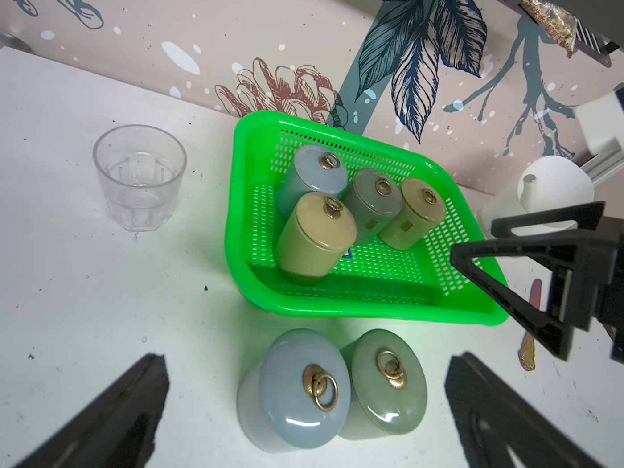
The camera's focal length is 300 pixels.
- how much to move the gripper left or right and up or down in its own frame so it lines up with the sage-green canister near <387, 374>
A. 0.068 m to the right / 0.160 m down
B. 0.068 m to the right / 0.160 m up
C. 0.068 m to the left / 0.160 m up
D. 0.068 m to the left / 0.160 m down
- A
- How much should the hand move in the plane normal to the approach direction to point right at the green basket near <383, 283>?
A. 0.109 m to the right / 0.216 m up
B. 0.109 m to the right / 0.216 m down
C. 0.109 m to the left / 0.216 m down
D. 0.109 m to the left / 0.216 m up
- B
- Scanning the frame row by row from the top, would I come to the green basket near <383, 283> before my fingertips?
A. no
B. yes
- B
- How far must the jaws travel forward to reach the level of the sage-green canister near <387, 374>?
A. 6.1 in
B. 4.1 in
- B
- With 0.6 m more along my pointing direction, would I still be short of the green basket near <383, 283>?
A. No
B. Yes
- A
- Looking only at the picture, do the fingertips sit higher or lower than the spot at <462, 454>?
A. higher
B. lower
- A
